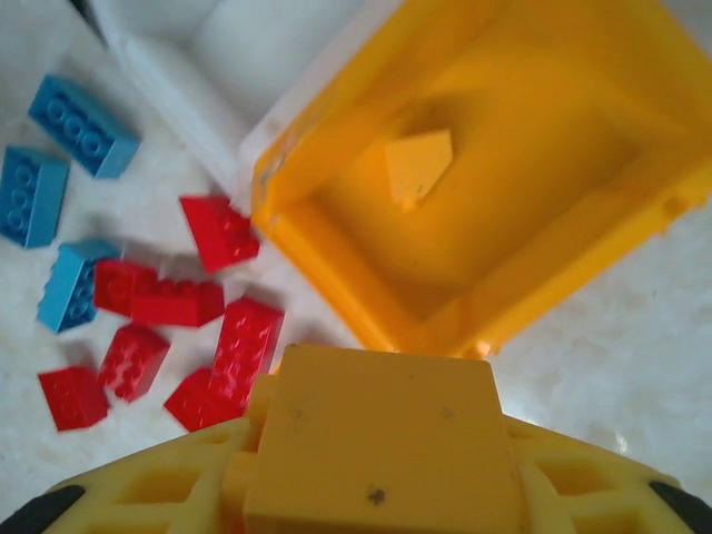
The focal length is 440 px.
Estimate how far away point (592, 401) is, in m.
0.241
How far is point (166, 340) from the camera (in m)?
0.309
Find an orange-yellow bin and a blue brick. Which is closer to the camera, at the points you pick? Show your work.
Orange-yellow bin: at (572, 105), depth ≈ 21.3 cm
Blue brick: at (75, 119), depth ≈ 26.9 cm
Depths: 21.3 < 26.9
Closer: orange-yellow bin
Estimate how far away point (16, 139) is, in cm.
31.1
